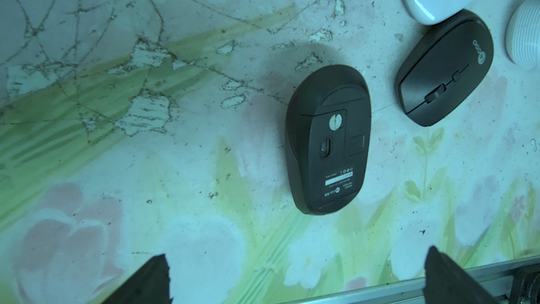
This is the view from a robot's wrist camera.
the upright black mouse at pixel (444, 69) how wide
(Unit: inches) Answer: 2.3 inches.
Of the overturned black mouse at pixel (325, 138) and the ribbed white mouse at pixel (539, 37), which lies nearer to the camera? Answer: The overturned black mouse.
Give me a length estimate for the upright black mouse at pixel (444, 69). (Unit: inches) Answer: 3.5 inches.
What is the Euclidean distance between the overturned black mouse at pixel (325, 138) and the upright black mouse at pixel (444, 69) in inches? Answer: 4.3 inches.
